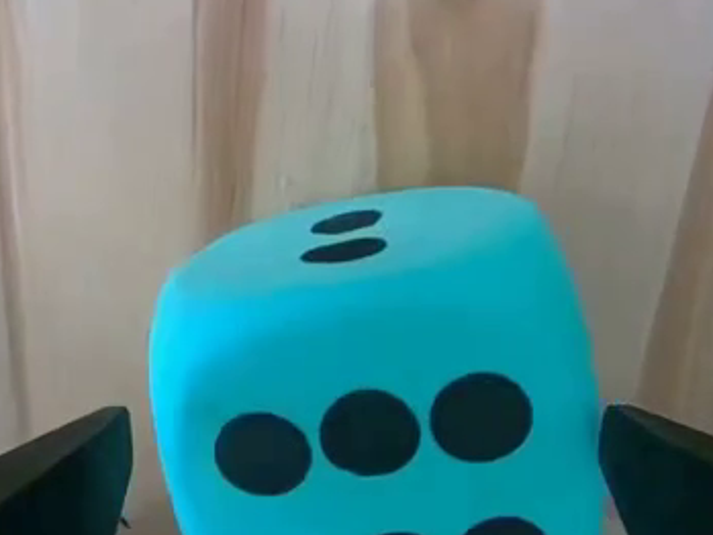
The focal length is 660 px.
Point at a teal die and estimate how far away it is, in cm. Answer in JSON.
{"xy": [378, 431], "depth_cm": 10.6}
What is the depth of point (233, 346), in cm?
10.4
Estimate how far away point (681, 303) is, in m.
0.18
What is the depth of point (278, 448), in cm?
10.8
